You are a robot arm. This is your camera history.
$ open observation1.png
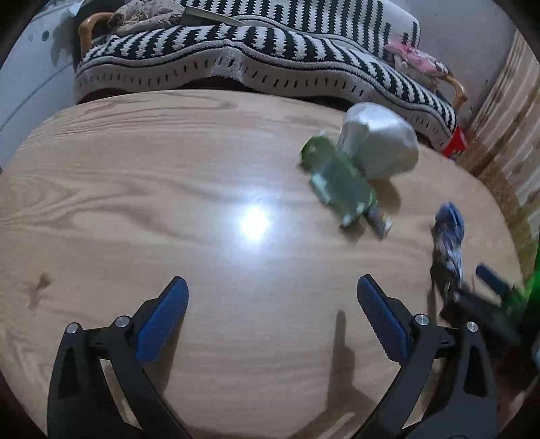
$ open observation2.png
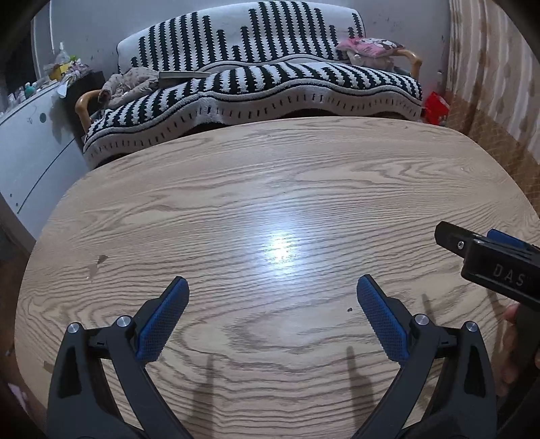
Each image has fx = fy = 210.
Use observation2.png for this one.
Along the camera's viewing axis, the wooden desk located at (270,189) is 247 mm out.
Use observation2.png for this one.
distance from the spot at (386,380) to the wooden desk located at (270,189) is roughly 230 mm
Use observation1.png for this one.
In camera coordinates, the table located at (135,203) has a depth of 136 mm.
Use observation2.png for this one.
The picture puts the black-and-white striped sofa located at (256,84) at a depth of 629 mm.
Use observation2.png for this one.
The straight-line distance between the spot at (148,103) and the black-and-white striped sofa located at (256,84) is 419 mm.
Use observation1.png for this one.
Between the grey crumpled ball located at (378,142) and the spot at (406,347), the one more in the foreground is the spot at (406,347).
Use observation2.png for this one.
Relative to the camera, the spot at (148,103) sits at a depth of 606 mm.
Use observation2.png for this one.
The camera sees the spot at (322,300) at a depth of 156 mm.
